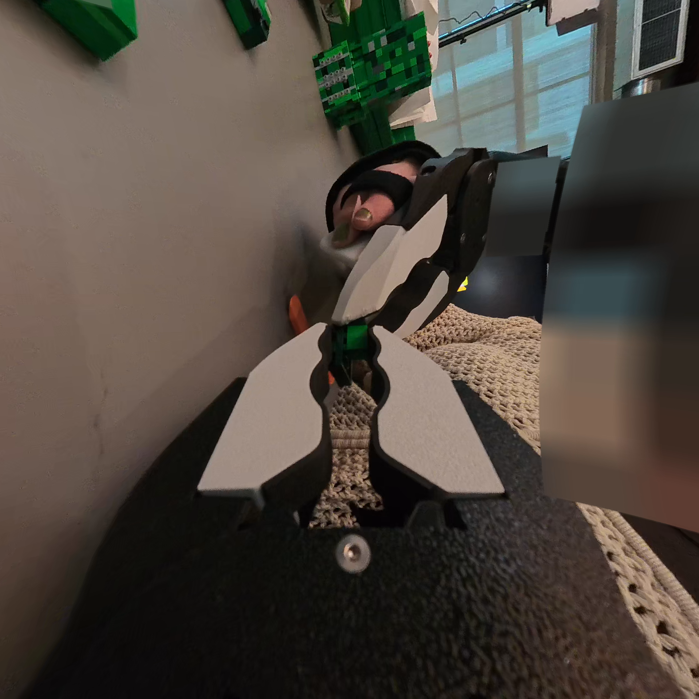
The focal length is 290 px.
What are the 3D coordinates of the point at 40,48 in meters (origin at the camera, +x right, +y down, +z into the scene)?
(-0.087, -0.085, 0.083)

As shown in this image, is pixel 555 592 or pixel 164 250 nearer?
pixel 555 592

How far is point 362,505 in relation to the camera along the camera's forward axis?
19.0 cm

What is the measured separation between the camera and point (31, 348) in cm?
7.1

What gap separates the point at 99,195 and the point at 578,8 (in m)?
2.458

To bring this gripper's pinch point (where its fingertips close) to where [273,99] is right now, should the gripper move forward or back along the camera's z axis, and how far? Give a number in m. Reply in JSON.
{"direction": "forward", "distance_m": 0.097}

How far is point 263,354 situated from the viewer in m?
0.164

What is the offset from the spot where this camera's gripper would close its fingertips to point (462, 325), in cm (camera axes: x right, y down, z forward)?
(13.2, -1.9, 20.0)

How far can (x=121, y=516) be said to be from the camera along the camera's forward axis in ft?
0.191

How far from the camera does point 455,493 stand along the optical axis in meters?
0.063

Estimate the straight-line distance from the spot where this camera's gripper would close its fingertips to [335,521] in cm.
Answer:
13.4

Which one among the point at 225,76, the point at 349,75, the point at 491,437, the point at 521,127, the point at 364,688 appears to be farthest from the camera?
the point at 521,127

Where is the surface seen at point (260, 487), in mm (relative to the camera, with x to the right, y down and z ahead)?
(-19, 30, 63)

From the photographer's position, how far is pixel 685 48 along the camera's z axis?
2.463 m

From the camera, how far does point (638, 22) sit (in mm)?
2281

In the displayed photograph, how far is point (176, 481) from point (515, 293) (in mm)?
3326

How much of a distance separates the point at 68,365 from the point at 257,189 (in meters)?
0.157

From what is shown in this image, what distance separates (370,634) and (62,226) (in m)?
0.117

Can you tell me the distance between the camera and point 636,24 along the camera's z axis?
2278 millimetres

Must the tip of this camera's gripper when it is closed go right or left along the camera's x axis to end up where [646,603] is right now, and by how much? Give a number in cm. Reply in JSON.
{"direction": "right", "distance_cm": 11.8}

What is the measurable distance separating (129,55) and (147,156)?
0.038 meters

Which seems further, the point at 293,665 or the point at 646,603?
the point at 646,603

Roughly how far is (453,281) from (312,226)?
0.490 ft

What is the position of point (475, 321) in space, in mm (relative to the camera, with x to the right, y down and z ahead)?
(152, -34, 353)

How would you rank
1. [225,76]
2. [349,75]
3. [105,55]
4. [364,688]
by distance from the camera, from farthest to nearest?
[349,75] > [225,76] > [105,55] > [364,688]

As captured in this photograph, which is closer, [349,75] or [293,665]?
[293,665]

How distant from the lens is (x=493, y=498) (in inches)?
2.45
